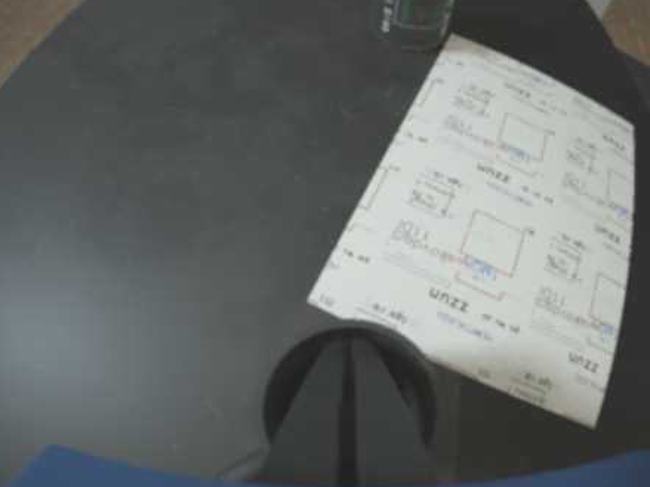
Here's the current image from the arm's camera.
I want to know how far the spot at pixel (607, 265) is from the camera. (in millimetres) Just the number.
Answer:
236
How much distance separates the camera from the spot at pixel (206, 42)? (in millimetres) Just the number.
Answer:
330
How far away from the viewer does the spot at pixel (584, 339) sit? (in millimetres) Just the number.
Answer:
215
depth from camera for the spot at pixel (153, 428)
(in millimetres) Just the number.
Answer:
200
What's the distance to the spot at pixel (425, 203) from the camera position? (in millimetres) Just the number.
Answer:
256
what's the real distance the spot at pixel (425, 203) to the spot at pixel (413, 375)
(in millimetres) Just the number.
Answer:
139
